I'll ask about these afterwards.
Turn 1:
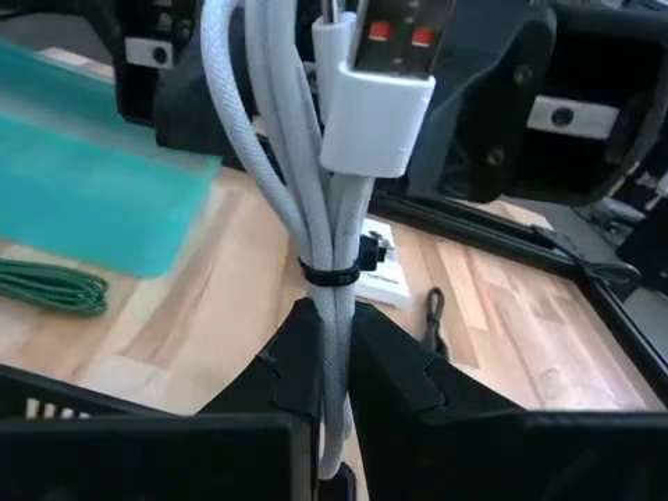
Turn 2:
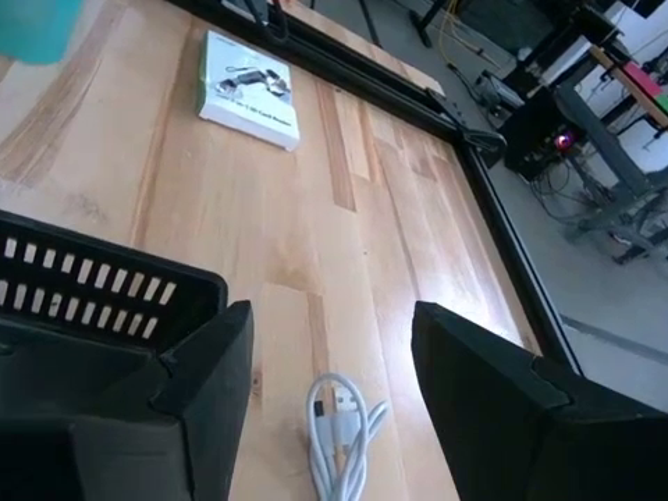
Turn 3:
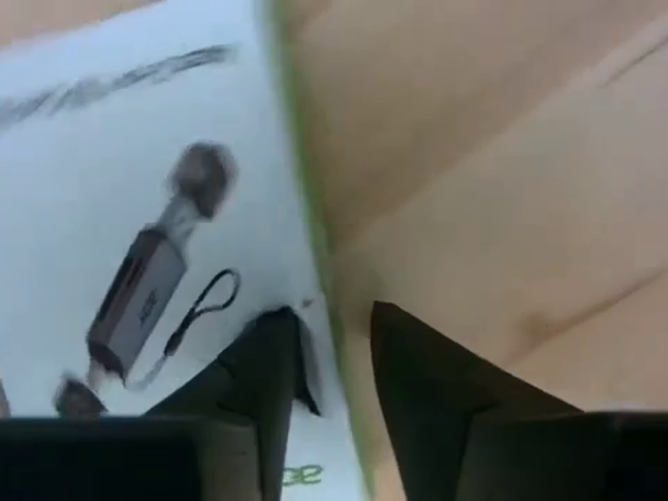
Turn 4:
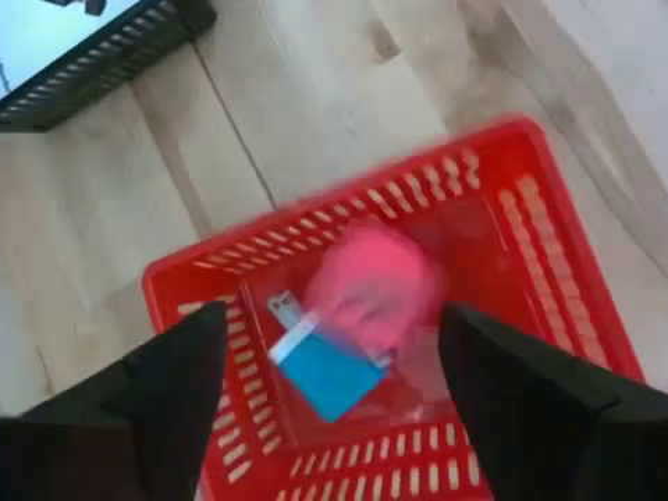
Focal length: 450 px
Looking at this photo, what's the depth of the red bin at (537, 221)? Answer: I'd say 15.9 centimetres.
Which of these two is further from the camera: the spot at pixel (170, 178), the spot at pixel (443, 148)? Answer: Probably the spot at pixel (170, 178).
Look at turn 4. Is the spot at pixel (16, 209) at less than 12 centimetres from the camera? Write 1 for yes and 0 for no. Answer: 0
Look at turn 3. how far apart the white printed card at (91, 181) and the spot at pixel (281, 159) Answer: roughly 4.6 centimetres
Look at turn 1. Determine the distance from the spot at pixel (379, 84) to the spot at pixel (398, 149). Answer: ~1.2 centimetres
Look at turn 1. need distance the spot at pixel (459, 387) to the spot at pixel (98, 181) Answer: My estimate is 38.6 centimetres.
